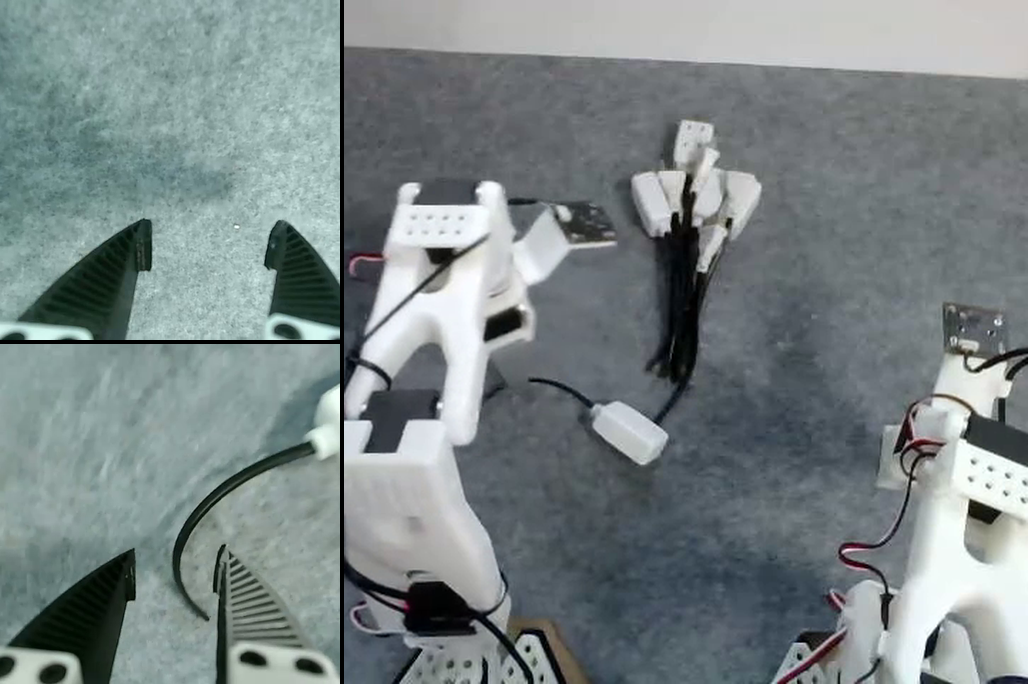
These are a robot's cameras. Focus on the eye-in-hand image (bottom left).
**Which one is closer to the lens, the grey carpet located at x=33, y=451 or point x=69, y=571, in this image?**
The grey carpet located at x=33, y=451.

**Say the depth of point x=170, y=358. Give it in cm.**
Roughly 11.1 centimeters.

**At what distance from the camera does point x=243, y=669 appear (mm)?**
The camera is 71 millimeters from point x=243, y=669.

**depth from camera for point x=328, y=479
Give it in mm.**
About 144 millimeters from the camera.

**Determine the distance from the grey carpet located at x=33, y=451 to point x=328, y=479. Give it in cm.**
About 12.3 centimeters, straight-line.

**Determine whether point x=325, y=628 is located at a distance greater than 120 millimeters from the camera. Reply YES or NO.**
YES

